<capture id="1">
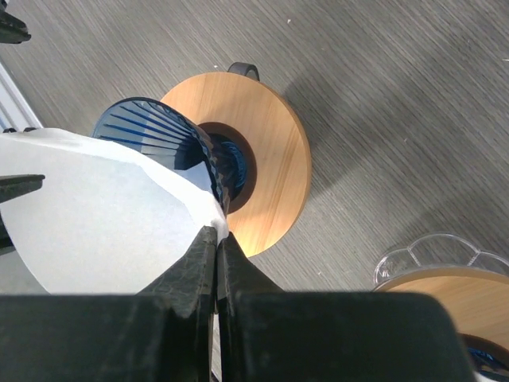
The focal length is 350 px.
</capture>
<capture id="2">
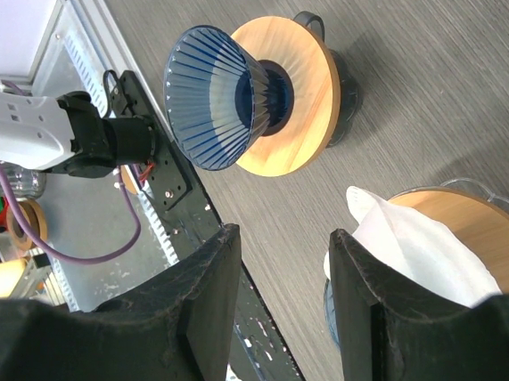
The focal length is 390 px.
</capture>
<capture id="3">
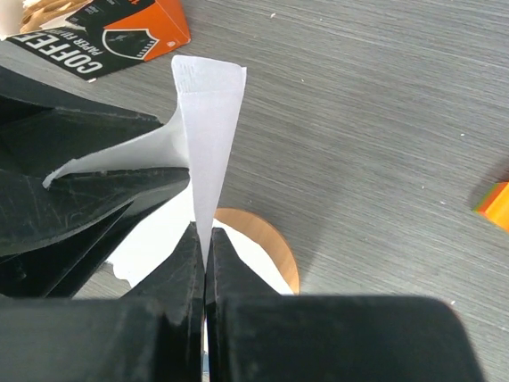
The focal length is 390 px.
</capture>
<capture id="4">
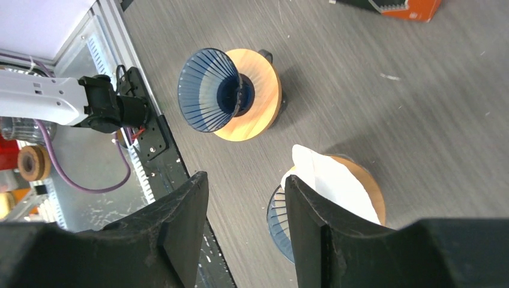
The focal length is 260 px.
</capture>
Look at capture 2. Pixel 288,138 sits twenty-nine centimetres from the camera.
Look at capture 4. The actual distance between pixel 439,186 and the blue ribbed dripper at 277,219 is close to twenty-one centimetres.
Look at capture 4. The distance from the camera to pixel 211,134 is forty-eight centimetres.
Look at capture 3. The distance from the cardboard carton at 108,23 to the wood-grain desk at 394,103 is twenty-seven centimetres.
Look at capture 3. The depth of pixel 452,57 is thirty-seven centimetres.
